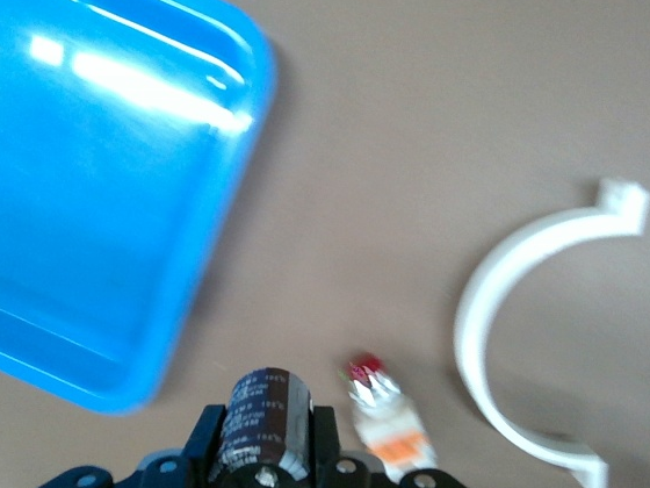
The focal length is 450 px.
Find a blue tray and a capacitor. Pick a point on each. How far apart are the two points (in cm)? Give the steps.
Blue tray: at (92, 122), depth ≈ 28.8 cm
Capacitor: at (260, 473), depth ≈ 11.9 cm
Difference in the image plane ≈ 19.5 cm
Depth difference = 28.8 − 11.9 = 16.9 cm
Total distance = √(difference in the image plane² + depth difference²) = √(19.5² + 16.9²) = 25.8 cm
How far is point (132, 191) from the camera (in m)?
0.29
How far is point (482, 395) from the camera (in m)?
0.28
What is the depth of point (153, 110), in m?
0.28
